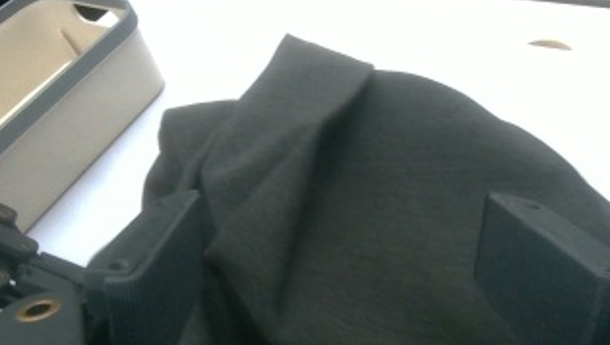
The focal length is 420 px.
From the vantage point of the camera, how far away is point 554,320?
3.02 inches

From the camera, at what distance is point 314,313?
0.575ft

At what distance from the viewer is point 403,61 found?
0.409 meters

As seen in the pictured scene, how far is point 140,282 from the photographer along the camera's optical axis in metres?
0.066

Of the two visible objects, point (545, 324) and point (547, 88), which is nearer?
point (545, 324)

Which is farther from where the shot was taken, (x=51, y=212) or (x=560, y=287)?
(x=51, y=212)

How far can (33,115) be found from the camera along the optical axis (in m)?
0.340

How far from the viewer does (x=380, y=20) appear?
45.6cm

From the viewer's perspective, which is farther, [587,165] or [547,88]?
[547,88]

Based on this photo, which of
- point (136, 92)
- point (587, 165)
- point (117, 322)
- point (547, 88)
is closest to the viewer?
point (117, 322)

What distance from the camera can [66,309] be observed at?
0.062m

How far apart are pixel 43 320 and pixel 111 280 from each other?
1.0 centimetres

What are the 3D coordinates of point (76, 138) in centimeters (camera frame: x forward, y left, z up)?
(38.2, 20.9, 3.1)

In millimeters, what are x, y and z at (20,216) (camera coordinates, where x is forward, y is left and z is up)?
(358, 247, -38)

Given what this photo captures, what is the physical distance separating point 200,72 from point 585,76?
36.6 cm

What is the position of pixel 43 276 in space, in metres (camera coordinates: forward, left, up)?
(0.184, 0.117, -0.046)

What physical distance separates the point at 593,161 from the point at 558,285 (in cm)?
27.9

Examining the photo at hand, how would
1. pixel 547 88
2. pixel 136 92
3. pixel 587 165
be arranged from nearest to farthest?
pixel 587 165 < pixel 547 88 < pixel 136 92

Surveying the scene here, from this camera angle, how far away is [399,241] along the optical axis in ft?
0.614

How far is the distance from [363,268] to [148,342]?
0.419 ft

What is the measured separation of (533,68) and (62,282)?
1.263ft

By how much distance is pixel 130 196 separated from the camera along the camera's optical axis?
37.1 centimetres
